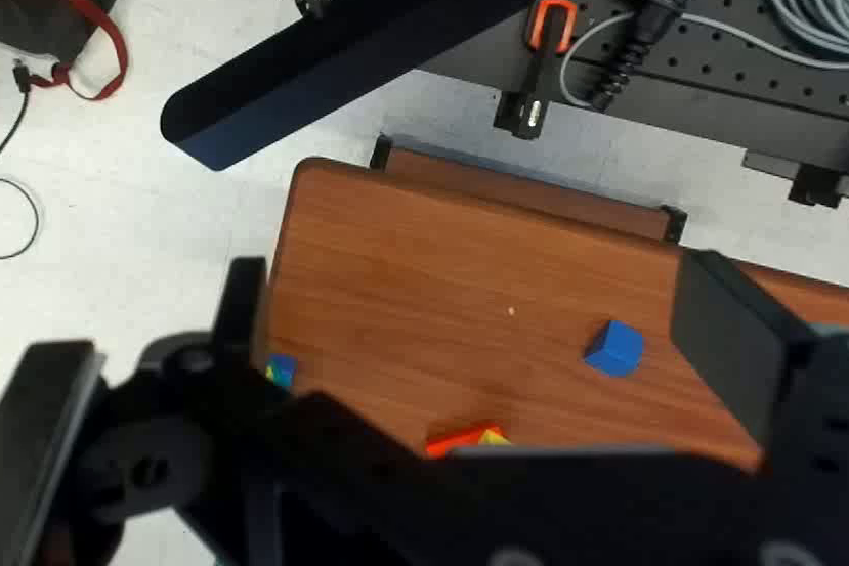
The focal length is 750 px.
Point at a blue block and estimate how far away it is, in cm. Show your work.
Pixel: (613, 354)
Opposite edges: (604, 372), (628, 326)
Apparent size = sqrt((628 - 604)^2 + (372 - 326)^2) = 52 px
True size: about 4.1 cm
Distance from the camera = focal length * true size / apparent size = 750 * 4.1 / 52 = 59.1 cm
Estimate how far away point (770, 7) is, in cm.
55.4
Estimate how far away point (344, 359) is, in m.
0.609
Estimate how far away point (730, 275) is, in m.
0.143
